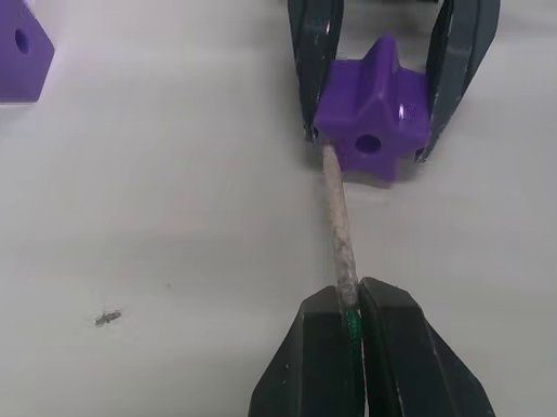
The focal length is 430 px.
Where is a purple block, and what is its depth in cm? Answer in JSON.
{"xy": [373, 116], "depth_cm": 11.2}
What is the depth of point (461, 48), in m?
0.115
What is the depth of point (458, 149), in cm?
13.4
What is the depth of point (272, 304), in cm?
11.4
